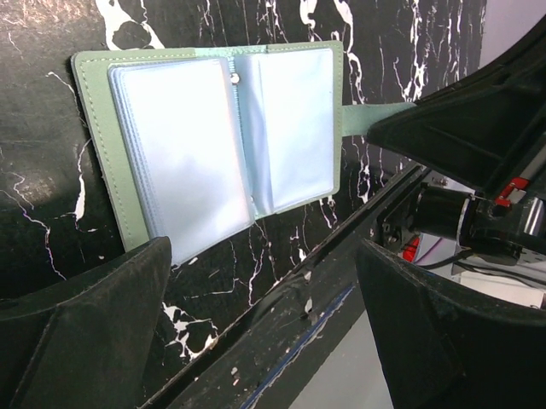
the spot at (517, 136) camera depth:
18 centimetres.
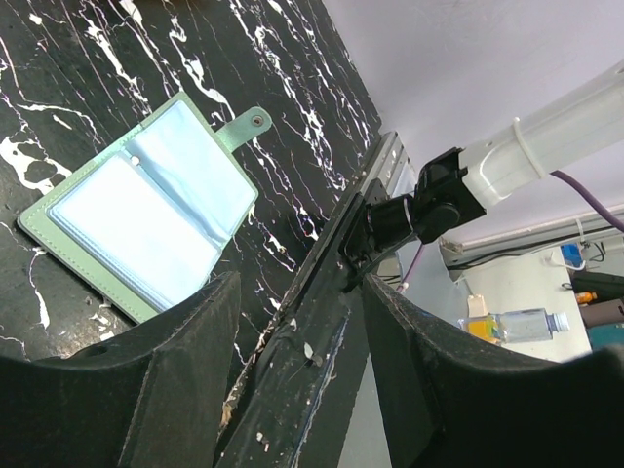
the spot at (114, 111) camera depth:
25 centimetres.
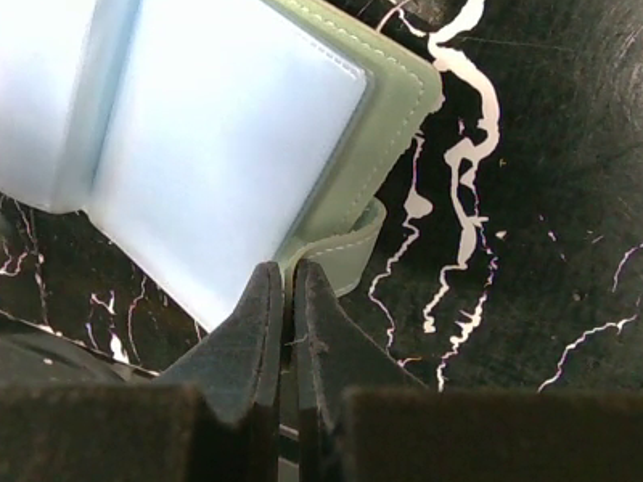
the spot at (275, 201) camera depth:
15 centimetres.
